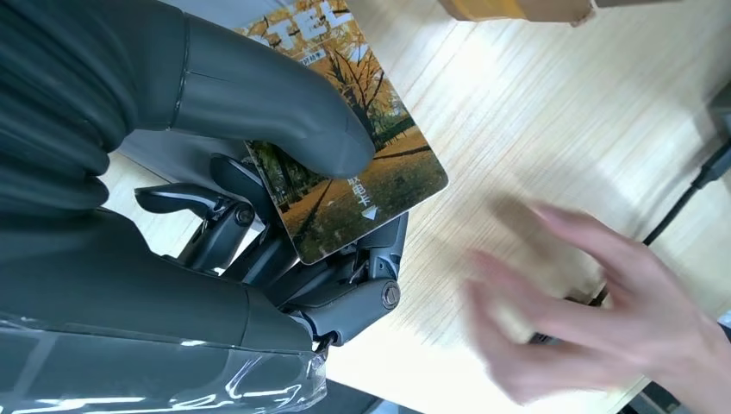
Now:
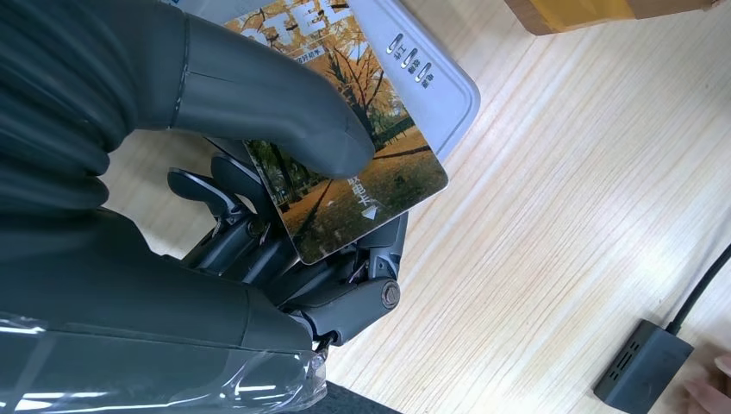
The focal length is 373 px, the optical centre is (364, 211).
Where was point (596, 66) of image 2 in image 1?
[525, 53]
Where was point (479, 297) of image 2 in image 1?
[404, 279]
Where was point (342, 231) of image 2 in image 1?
moved
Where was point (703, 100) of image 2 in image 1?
[636, 89]
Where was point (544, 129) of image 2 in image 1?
[468, 117]
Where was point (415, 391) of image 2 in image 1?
[343, 362]
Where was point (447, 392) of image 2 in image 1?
[374, 363]
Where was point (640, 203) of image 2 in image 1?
[569, 189]
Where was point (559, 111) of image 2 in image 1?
[485, 99]
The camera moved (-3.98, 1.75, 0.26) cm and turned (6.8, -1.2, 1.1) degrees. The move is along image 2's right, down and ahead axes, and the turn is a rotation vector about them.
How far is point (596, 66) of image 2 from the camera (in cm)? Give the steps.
In image 1: (525, 53)
Lens distortion: small
Corrected for the turn = (525, 53) rotated by (-6.8, 1.2, -1.1) degrees = (525, 99)
Disparity in x = 525 - 596 = -71 px
Pixels from centre = 525 - 364 = 161 px
Depth = (focal length * move right - pixels from centre * move ahead) / disparity = (373 * (-3.98) - 161 * 0.26) / (-71) = (-1484.54 - 41.86) / (-71) = -1526.4 / (-71) = 21.5 cm
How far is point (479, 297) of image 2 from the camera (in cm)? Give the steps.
In image 1: (404, 279)
Lens distortion: small
Corrected for the turn = (404, 279) rotated by (-6.8, 1.2, -1.1) degrees = (415, 325)
Disparity in x = 415 - 479 = -64 px
Pixels from centre = 415 - 364 = 51 px
Depth = (focal length * move right - pixels from centre * move ahead) / disparity = (373 * (-3.98) - 51 * 0.26) / (-64) = (-1484.54 - 13.26) / (-64) = -1497.8 / (-64) = 23.4 cm
